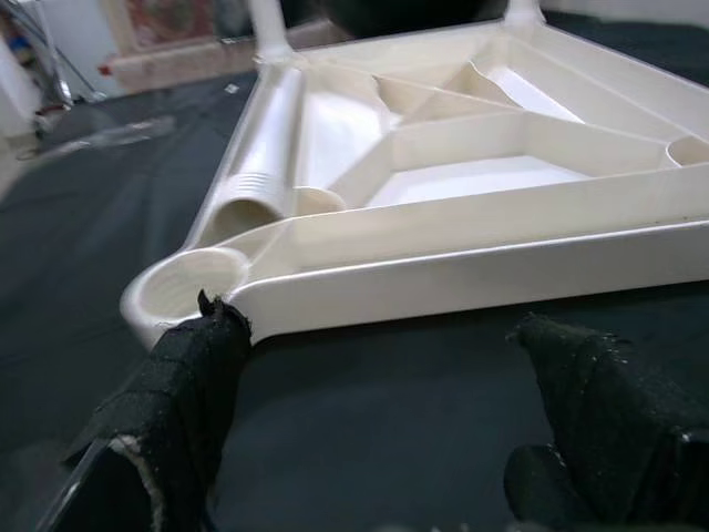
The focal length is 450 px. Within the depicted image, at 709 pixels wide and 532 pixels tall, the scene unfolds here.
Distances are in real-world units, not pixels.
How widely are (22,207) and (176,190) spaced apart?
14.6cm

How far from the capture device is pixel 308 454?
17.1cm

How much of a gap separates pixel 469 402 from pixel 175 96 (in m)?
0.631

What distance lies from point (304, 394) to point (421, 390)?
5.0 centimetres

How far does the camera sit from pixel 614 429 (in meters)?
0.070

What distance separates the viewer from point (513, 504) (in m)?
0.093

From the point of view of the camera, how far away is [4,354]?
0.809 feet

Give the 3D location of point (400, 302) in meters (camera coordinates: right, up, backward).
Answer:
(0.018, -0.017, -0.206)

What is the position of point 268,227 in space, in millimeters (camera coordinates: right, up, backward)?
(-44, 18, -217)

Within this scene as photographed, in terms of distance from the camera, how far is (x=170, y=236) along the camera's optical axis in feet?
1.055

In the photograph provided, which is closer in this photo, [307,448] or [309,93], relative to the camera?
[307,448]

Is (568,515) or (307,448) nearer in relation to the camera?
(568,515)

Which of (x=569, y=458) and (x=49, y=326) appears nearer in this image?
(x=569, y=458)

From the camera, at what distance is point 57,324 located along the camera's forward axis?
26.0 centimetres

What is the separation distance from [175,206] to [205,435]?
1.037 feet

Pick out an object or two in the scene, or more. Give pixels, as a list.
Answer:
- empty corner socket (189,290)

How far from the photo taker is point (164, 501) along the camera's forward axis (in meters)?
0.063

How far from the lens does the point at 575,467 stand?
0.081 meters
